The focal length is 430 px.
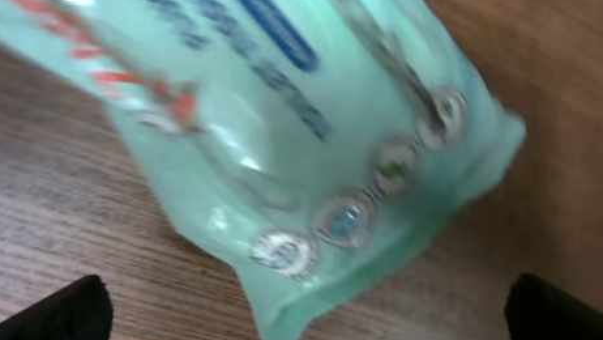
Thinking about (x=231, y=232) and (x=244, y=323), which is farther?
(x=244, y=323)

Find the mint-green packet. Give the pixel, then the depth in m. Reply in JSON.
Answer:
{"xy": [286, 109], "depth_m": 0.081}

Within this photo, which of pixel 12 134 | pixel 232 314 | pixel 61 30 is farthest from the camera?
pixel 232 314

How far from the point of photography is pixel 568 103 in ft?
0.389

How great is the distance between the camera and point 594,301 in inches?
5.48

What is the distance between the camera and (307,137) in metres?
0.083

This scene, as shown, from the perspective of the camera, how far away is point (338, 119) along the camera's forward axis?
0.273 ft

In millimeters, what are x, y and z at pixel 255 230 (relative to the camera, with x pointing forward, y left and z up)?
(90, 10, -13)

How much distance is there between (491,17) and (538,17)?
0.014 metres

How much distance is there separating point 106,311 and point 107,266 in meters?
0.027

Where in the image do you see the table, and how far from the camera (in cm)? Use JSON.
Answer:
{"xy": [12, 241], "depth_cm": 11.8}

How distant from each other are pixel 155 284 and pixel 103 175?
3.5 cm

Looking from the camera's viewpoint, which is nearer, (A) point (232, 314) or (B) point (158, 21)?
(B) point (158, 21)

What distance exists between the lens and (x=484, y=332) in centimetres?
13.9

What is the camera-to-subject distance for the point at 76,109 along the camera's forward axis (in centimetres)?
10.9

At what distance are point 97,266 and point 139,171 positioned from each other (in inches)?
1.21

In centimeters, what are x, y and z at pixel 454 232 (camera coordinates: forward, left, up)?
(12.8, -4.6, -1.9)

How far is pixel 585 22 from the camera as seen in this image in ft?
0.368

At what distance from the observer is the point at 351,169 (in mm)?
86
